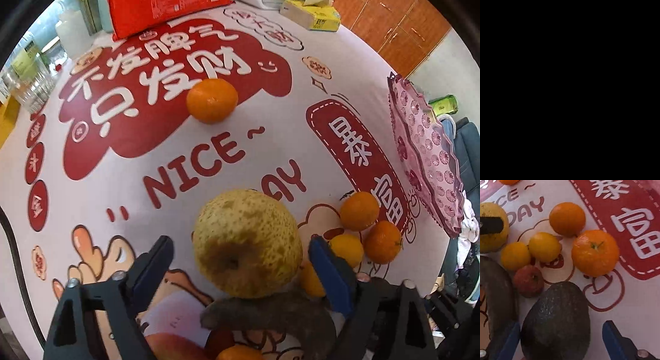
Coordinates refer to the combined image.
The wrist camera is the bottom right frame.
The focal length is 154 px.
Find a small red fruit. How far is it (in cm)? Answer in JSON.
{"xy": [528, 280], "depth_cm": 14.8}
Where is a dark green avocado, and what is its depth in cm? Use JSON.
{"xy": [556, 330], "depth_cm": 10.2}
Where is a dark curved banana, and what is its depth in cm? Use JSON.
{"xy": [495, 285], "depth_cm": 15.3}
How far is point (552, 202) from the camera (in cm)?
19.8
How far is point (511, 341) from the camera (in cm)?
9.1
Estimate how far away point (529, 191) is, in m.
0.217
